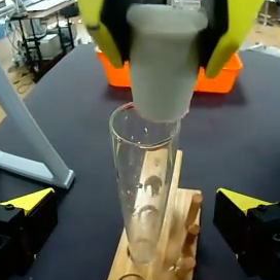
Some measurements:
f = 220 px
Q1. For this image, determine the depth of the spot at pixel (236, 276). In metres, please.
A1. around 0.189 metres

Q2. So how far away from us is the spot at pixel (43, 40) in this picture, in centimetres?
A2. around 215.7 centimetres

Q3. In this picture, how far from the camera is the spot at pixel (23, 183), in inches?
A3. around 11.4 inches

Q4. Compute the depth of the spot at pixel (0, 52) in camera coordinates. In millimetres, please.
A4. around 2939 millimetres

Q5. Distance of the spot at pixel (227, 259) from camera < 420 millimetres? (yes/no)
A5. yes

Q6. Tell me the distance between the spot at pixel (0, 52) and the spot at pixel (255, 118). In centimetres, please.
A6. around 390.3 centimetres

